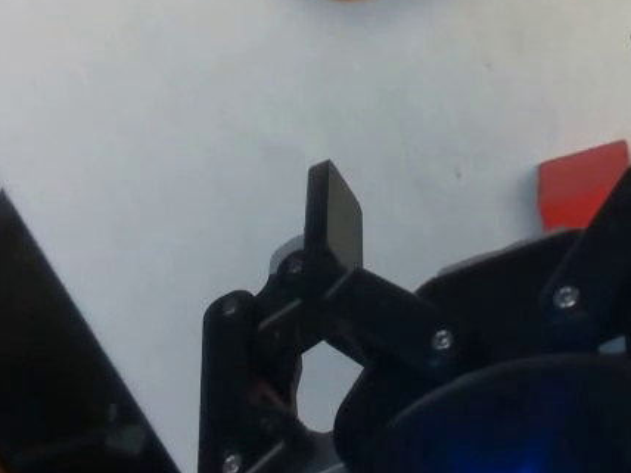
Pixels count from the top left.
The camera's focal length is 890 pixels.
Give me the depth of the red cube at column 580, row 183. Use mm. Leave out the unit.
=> 460
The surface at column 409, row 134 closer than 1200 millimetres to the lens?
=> Yep
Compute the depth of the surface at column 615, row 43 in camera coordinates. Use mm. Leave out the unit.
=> 457
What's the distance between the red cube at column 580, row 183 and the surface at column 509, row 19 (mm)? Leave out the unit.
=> 93
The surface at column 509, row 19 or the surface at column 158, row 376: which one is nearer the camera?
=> surface at column 509, row 19
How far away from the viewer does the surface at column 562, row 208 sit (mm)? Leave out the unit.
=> 456
